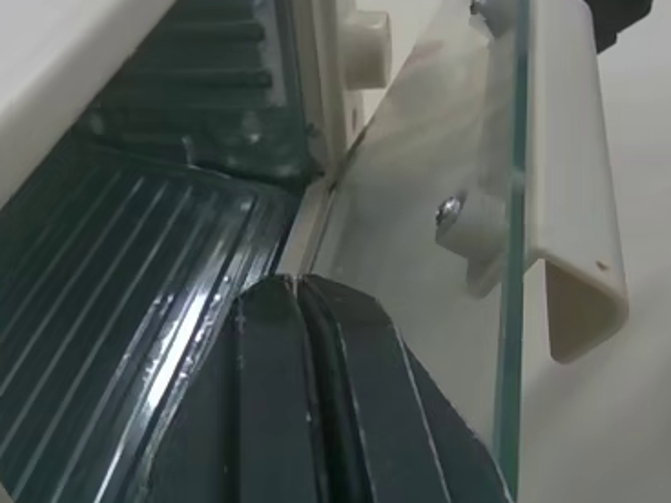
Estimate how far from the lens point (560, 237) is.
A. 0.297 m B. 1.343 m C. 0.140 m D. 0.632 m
C

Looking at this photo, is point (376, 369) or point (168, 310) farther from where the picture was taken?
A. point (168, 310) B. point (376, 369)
A

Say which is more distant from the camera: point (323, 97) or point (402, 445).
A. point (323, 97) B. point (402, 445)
A

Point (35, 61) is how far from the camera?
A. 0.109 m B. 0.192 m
A

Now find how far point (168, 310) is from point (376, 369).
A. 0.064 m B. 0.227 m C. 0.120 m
B

